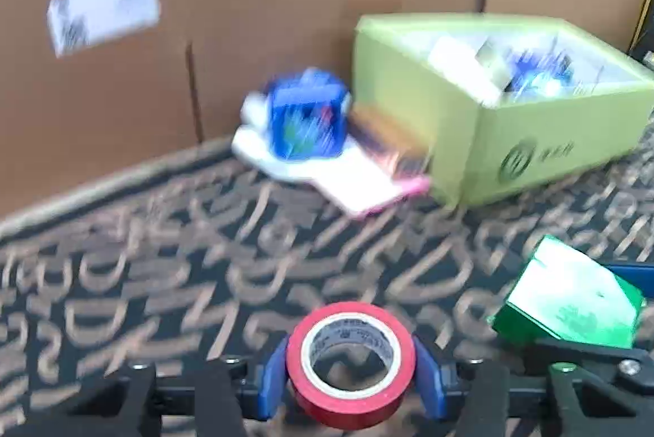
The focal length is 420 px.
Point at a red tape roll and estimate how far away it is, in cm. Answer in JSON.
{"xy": [354, 410], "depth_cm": 12.0}
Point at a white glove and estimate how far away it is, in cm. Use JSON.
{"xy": [348, 179], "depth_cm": 30.2}
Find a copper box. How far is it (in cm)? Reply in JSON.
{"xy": [388, 139], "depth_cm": 29.8}
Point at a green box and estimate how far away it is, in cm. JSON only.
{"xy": [568, 297], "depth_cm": 16.7}
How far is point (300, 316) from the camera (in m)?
0.218
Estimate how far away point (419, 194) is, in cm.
30.3
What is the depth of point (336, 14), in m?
0.343
